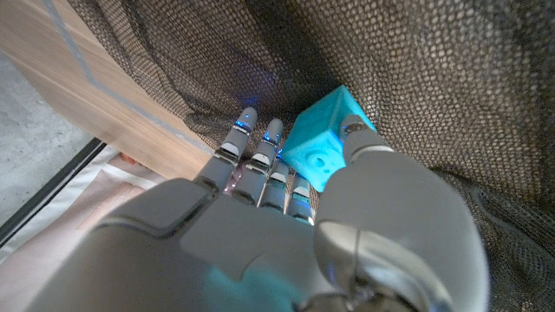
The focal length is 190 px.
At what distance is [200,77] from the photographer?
202mm

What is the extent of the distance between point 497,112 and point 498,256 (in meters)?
0.168

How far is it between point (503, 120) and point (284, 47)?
156 mm

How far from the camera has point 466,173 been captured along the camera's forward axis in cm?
16.5

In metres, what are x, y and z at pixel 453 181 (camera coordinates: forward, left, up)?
(0.171, -0.153, -0.015)

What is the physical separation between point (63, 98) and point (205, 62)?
44.3cm

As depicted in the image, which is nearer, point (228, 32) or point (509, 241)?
point (228, 32)

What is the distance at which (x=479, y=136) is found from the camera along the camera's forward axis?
5.53 inches

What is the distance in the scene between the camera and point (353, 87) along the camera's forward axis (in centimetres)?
15.0

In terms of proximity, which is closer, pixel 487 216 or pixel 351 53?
pixel 351 53

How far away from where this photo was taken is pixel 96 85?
1.031 feet

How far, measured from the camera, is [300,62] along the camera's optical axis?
152 mm

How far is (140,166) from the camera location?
0.535 meters

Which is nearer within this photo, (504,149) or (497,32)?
(497,32)

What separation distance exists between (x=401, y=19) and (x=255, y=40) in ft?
0.326

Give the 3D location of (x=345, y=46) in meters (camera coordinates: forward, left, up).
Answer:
(0.132, -0.044, 0.074)

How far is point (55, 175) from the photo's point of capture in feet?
1.596
